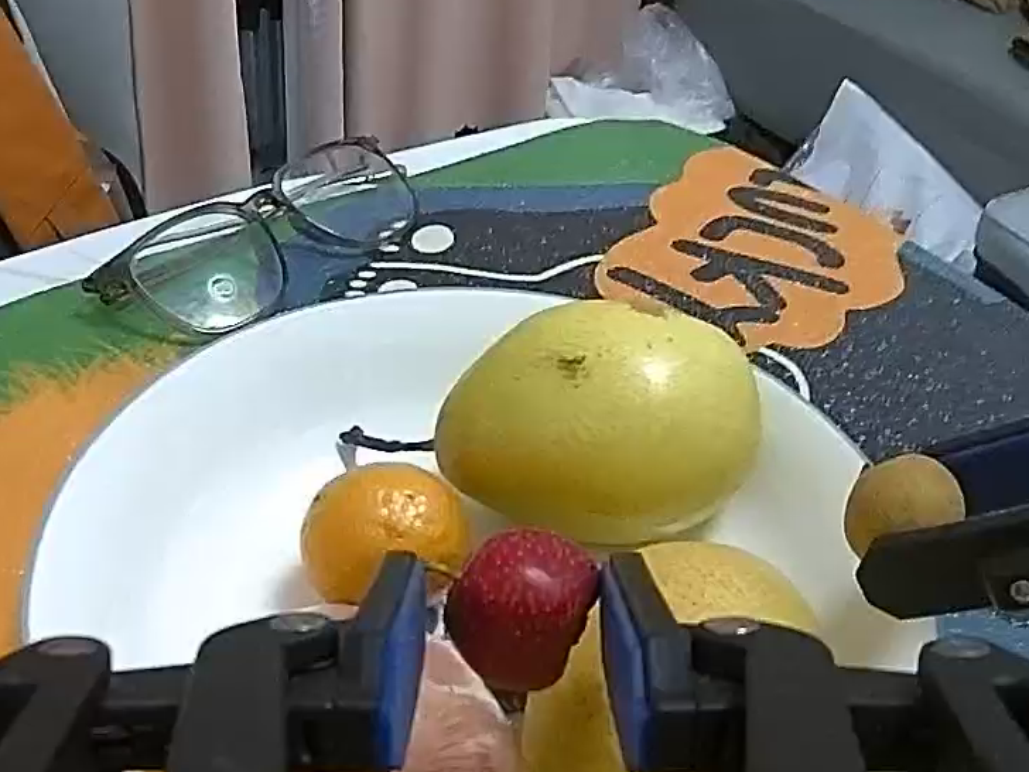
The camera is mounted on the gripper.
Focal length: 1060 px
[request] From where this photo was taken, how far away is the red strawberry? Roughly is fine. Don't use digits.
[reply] one hundred forty-four millimetres
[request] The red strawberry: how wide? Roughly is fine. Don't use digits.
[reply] twenty millimetres
